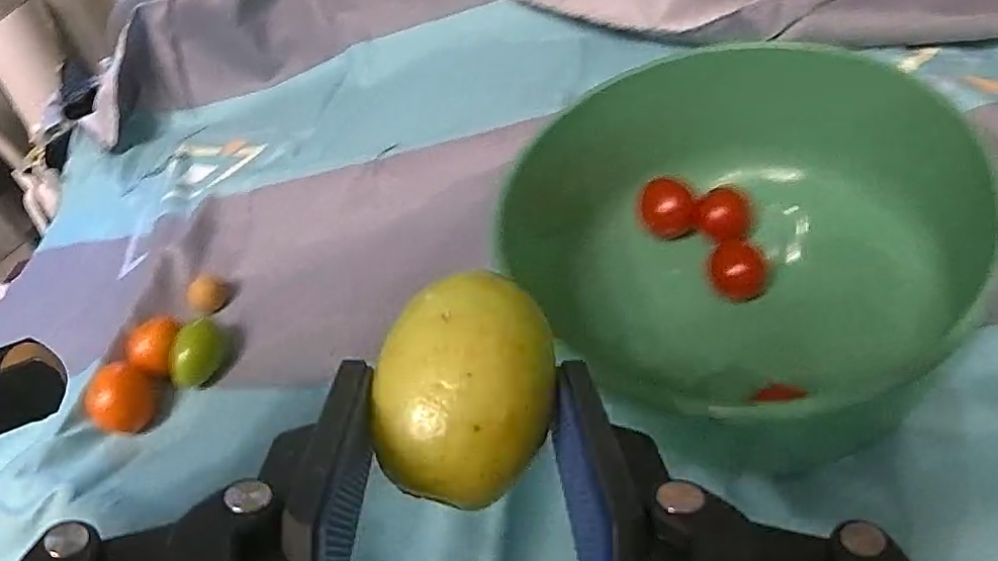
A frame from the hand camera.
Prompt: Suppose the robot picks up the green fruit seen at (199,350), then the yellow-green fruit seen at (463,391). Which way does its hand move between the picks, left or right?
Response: Right.

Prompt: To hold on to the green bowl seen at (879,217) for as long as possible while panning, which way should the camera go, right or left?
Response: Right.

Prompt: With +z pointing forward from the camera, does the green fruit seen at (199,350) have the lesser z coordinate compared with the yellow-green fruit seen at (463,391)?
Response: No.

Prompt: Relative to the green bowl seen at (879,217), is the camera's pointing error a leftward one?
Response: Yes.

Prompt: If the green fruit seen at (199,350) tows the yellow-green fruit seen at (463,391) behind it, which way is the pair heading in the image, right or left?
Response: Left.

